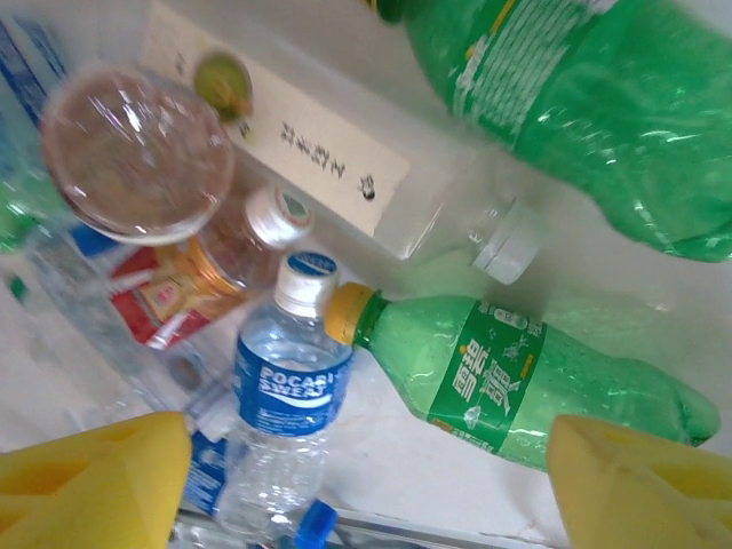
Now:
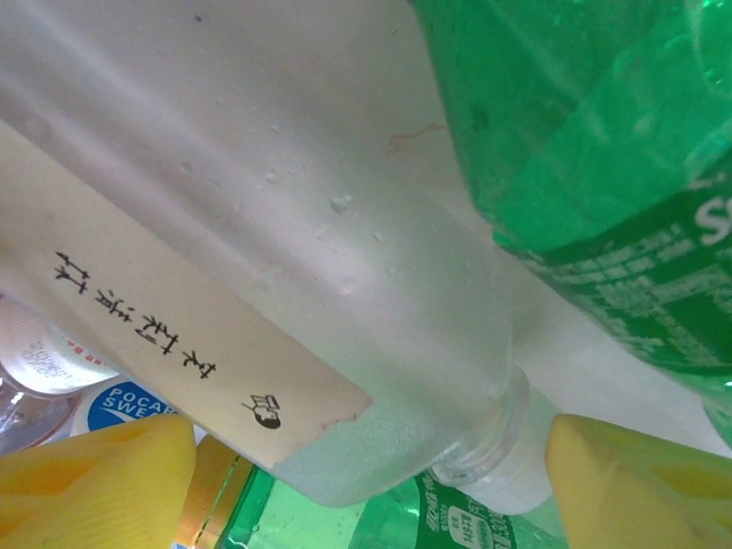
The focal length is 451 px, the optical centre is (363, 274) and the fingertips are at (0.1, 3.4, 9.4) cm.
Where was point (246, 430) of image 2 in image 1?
[359, 207]
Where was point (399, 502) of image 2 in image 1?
[462, 300]
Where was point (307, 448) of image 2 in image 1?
[387, 208]
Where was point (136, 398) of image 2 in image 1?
[323, 260]
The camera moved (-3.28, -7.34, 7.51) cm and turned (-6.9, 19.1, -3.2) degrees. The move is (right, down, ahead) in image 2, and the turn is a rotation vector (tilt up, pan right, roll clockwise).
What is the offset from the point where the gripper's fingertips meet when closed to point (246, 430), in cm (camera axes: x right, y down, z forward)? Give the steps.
In image 1: (359, 207)
Lens distortion: small
Without the rotation = (359, 207) rotated by (6.9, -19.1, 3.2) degrees = (206, 139)
Shift in y = 139 − 430 = -291 px
Pixels from centre = 139 − 274 = -135 px
Depth = (focal length × move down − pixels from centre × move ahead) ÷ shift = (451 × (-7.34) − (-135) × 7.51) ÷ (-291) = (-3310.34 − (-1013.85)) ÷ (-291) = -2296.49 ÷ (-291) = 7.9 cm
Right of the camera = (x − centre x) × depth ÷ focal length = (246 − 363) × 7.9 ÷ 451 = -2.0 cm
Down from the camera = (y − centre y) × depth ÷ focal length = (430 − 274) × 7.9 ÷ 451 = 2.7 cm
From the fingertips = (right, down, depth) − fingertips = (-2.0, 2.7, 7.9) − (0.1, 3.4, 9.4) = (-2.1, -0.7, -1.5) cm
Between the fingers? maybe
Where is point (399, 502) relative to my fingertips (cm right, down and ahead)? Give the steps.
In image 1: (462, 300)
Lens distortion: small
Without the rotation = (462, 300) rotated by (6.9, -19.1, 3.2) degrees = (310, 246)
Shift in y = 246 − 502 = -256 px
Pixels from centre = 246 − 274 = -28 px
Depth = (focal length × move down − pixels from centre × move ahead) ÷ shift = (451 × (-7.34) − (-28) × 7.51) ÷ (-256) = (-3310.34 − (-210.28)) ÷ (-256) = -3100.06 ÷ (-256) = 12.1 cm
Right of the camera = (x − centre x) × depth ÷ focal length = (399 − 363) × 12.1 ÷ 451 = 1.0 cm
Down from the camera = (y − centre y) × depth ÷ focal length = (502 − 274) × 12.1 ÷ 451 = 6.1 cm
From the fingertips = (right, down, depth) − fingertips = (1.0, 6.1, 12.1) − (0.1, 3.4, 9.4) = (0.9, 2.7, 2.7) cm
Between the fingers? no
